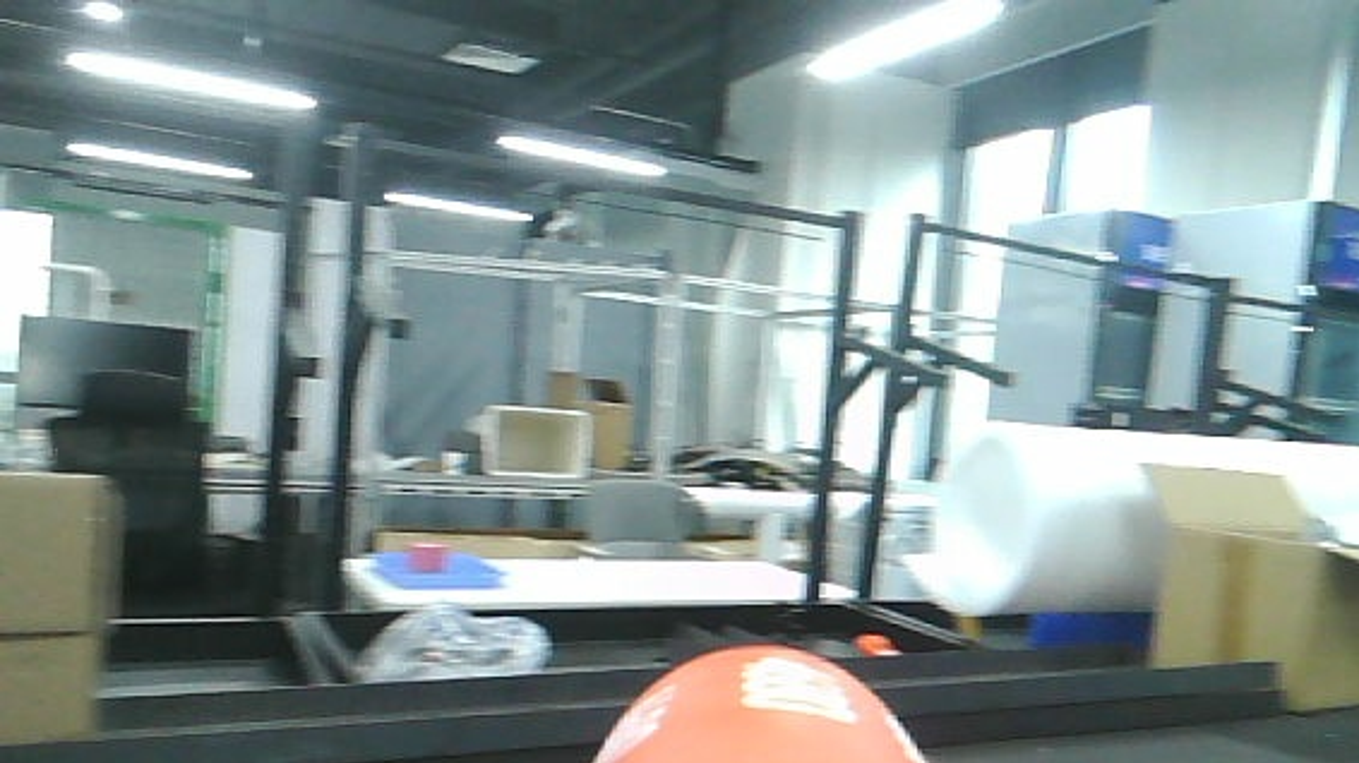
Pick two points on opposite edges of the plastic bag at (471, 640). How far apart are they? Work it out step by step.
Physical size ≈ 25.6 cm
Opposite edges: (369, 646), (549, 636)
Size in the image = sqrt((549 - 369)^2 + (646 - 636)^2) = 180 px
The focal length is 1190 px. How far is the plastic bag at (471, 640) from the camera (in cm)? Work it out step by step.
Distance from the camera = focal length * physical size / size in the image = 1190 * 25.6 / 180 = 169.2 cm
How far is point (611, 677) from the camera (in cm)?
137.1
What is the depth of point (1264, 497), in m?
1.884
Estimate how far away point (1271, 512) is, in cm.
187.2
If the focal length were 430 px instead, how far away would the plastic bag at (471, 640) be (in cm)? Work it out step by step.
Distance from the camera = focal length * physical size / size in the image = 430 * 25.6 / 180 = 61.2 cm
